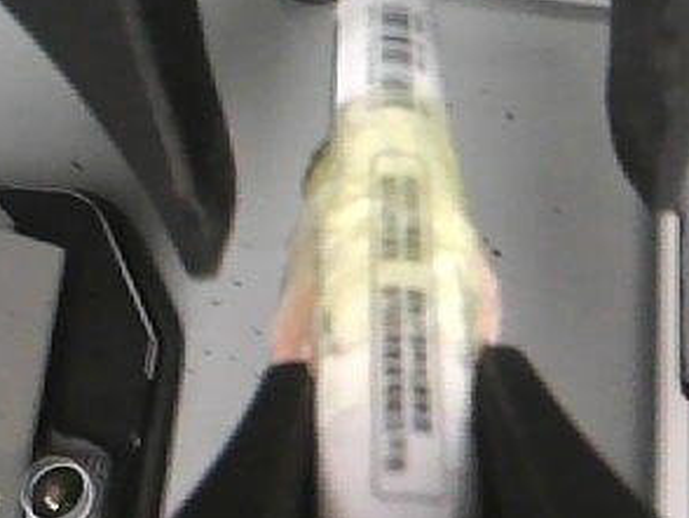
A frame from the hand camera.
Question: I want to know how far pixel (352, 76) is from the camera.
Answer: 13.2 cm

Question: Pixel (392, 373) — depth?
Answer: 10.2 cm

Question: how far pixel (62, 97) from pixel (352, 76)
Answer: 105.0 cm

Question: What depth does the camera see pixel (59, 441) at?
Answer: 91.9 cm

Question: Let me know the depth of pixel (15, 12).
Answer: 12.6 cm

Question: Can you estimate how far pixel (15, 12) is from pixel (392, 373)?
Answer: 6.0 cm

